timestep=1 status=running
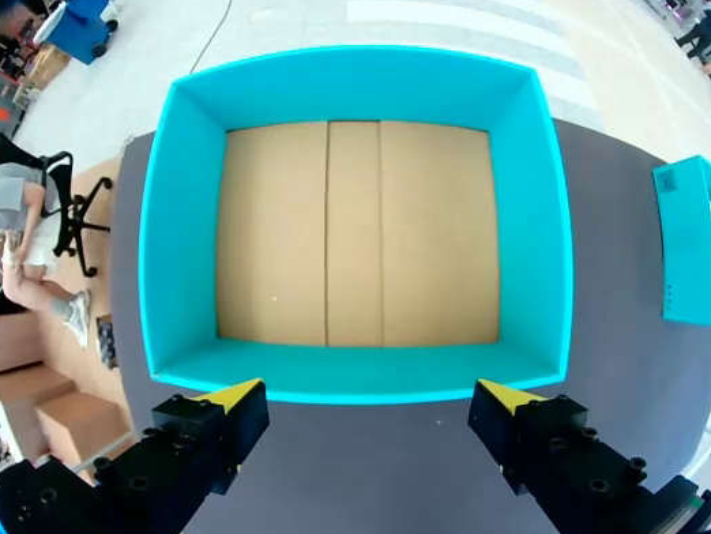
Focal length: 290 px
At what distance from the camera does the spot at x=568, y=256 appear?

19.1 cm from the camera.

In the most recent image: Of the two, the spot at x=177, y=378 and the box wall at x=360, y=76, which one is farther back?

The box wall at x=360, y=76 is farther.

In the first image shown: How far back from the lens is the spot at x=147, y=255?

That's 21.2 cm.

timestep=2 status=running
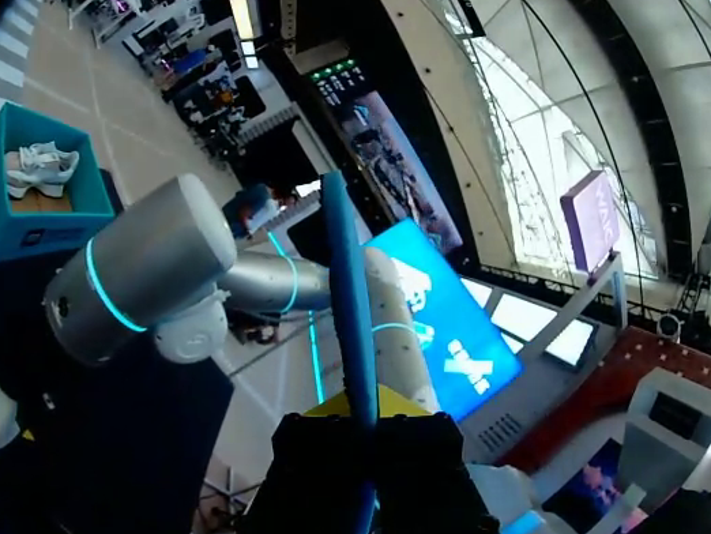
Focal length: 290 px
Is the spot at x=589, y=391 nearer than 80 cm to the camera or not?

No

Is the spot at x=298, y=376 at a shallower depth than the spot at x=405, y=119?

Yes

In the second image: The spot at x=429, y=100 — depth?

Roughly 515.8 cm from the viewpoint.

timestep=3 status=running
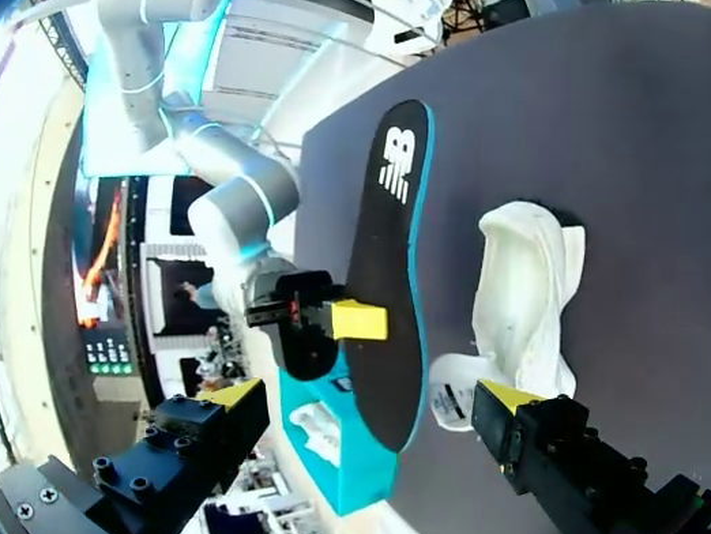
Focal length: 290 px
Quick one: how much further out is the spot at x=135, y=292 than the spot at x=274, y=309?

469.3 cm more distance.

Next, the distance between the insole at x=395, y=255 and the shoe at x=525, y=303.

It comes to 18.2 cm.

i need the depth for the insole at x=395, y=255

17.9 cm from the camera.

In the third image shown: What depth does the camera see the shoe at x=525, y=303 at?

I'd say 26.6 cm.

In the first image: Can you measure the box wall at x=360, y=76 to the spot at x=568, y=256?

Best guess: 25.9 cm.

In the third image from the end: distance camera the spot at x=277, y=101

Roughly 28.7 cm from the viewpoint.

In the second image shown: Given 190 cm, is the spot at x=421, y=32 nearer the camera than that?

No

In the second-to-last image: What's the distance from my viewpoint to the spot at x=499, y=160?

Depth: 516.2 cm.

